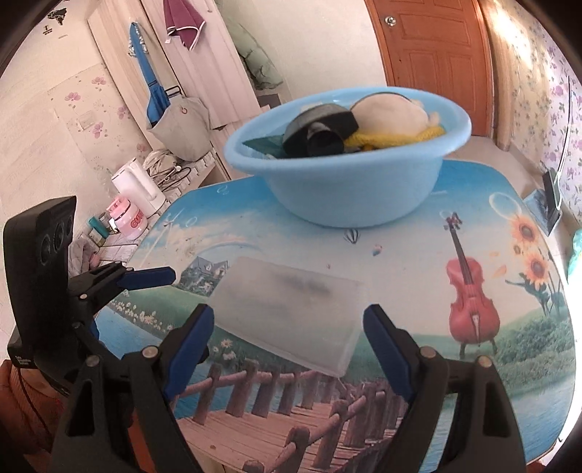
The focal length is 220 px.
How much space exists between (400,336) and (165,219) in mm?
412

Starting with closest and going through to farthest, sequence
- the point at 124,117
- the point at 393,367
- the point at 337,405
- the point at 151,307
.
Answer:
1. the point at 393,367
2. the point at 337,405
3. the point at 151,307
4. the point at 124,117

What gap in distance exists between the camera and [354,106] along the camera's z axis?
16.7 centimetres

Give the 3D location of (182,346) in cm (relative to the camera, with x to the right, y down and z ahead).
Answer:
(-4.3, 4.1, 7.7)

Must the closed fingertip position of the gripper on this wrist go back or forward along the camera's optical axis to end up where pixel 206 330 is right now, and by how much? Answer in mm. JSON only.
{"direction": "back", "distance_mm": 27}

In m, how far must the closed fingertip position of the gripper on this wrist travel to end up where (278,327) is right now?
0.045

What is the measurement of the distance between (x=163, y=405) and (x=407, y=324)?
148 mm

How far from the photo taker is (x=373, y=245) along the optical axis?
0.618ft

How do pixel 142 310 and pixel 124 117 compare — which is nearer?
pixel 142 310

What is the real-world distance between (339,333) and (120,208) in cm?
74.9

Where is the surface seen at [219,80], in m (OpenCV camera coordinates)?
(-0.295, -0.704, 0.728)

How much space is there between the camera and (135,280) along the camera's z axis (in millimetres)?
171

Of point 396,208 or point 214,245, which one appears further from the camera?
point 214,245

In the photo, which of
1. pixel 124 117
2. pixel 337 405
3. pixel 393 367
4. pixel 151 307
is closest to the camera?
pixel 393 367

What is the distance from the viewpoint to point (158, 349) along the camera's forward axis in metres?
0.070

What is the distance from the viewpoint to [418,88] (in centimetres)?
105.9

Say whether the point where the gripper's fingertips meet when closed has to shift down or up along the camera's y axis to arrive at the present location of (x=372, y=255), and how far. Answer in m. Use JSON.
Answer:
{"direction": "up", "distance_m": 0.028}

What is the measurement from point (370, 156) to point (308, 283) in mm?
113

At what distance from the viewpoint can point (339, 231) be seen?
0.212 m

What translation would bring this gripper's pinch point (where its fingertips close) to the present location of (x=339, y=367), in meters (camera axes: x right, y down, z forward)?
(0.032, 0.044, 0.000)

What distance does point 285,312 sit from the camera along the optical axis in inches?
6.74

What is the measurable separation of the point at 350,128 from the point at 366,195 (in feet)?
0.168

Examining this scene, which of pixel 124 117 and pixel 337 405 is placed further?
pixel 124 117

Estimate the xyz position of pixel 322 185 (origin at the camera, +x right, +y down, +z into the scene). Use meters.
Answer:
(0.024, -0.042, 0.151)

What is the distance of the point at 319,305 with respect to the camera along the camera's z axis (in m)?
0.167

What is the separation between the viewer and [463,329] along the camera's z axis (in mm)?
112

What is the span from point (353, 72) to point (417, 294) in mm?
1585
